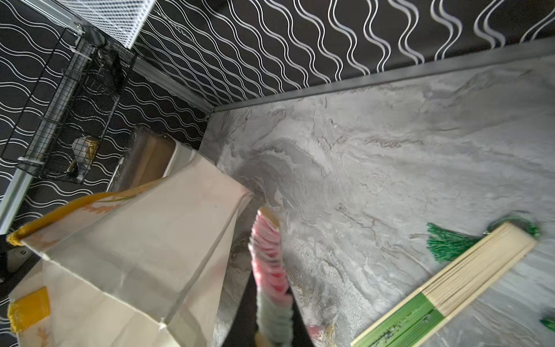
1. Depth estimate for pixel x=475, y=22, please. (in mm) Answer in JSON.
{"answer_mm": 257}
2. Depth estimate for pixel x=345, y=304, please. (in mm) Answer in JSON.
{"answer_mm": 267}
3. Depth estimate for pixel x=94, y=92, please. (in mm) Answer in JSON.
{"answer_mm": 589}
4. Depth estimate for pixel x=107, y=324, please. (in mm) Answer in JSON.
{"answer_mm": 319}
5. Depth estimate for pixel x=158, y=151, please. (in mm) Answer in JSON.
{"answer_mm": 540}
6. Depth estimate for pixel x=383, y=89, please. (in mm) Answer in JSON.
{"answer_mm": 330}
